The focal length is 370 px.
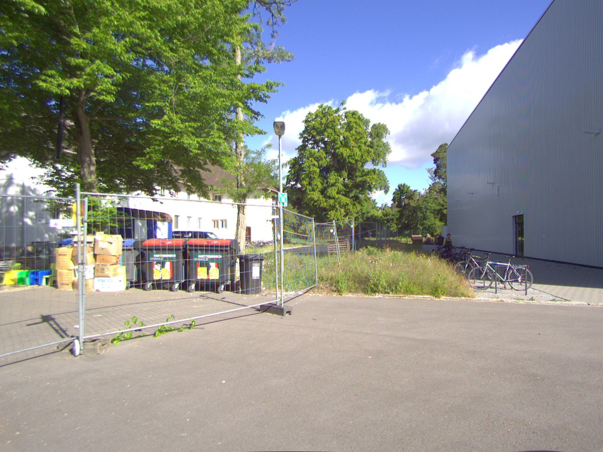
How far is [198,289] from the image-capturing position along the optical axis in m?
10.1

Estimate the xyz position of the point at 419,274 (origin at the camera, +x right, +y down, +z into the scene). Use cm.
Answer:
(322, 128, 1025)

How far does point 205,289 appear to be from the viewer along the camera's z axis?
10.2 metres

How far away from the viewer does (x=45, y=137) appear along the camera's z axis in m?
13.5

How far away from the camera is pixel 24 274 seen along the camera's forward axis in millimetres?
11724

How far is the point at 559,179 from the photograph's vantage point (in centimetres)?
2046

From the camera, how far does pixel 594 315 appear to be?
7.03 meters

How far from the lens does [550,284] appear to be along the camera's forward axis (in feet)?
38.3

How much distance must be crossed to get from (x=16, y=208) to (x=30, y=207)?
3.36 feet

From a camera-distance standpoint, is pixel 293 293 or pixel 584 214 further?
pixel 584 214

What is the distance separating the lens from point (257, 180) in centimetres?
2046

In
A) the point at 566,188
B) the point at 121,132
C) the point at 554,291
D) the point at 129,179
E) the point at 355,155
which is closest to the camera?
the point at 554,291

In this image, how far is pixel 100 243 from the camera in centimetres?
1013

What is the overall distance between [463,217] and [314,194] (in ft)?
58.4

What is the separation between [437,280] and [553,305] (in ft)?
8.39

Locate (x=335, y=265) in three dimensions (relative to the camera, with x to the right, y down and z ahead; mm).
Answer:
(1140, 1259, 12398)

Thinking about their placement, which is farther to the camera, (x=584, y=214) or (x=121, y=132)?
(x=584, y=214)

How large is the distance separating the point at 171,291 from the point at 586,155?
63.6 ft

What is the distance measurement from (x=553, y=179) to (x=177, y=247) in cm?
2101

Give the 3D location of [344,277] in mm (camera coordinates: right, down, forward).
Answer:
(1202, 1398, 10511)

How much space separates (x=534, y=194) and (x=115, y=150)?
23852mm

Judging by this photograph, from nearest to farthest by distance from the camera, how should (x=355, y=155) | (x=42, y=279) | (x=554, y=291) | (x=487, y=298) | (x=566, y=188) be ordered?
1. (x=487, y=298)
2. (x=554, y=291)
3. (x=42, y=279)
4. (x=566, y=188)
5. (x=355, y=155)

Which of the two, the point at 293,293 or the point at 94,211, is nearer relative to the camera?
the point at 293,293
